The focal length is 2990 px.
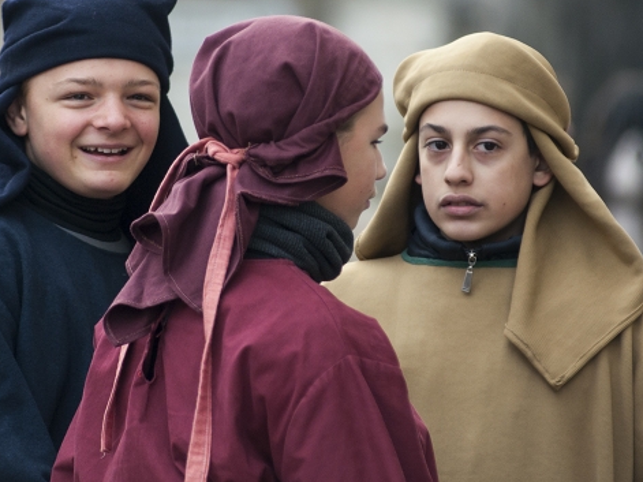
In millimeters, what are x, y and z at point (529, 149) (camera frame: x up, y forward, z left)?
(209, 6829, -474)

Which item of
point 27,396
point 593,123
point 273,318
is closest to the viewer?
point 273,318

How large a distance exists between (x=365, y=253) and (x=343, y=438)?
8.92 feet

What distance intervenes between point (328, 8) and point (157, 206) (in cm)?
1821

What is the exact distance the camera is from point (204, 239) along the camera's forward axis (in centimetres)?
506

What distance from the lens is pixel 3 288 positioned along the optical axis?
249 inches

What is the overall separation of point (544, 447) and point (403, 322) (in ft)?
1.98

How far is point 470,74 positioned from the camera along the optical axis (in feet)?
22.0

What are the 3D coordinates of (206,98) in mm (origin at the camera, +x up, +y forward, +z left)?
(250, 5253, 202)

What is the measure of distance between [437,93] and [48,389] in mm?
1156

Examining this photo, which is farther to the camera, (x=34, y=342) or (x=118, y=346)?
(x=34, y=342)

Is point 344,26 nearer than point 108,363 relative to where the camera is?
No

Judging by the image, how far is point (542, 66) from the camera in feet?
22.4

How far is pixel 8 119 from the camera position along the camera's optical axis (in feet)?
22.2

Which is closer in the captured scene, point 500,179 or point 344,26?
point 500,179

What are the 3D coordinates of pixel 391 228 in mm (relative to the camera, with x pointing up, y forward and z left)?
(30, 7219, -168)

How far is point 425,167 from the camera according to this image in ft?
22.5

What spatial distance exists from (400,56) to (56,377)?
17454 mm

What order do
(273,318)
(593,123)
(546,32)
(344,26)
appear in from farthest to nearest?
1. (546,32)
2. (344,26)
3. (593,123)
4. (273,318)

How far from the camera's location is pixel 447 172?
6.68 meters

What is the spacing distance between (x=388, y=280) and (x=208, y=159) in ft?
6.38

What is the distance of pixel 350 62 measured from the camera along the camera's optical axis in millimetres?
5218

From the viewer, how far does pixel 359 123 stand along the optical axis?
5.27 m
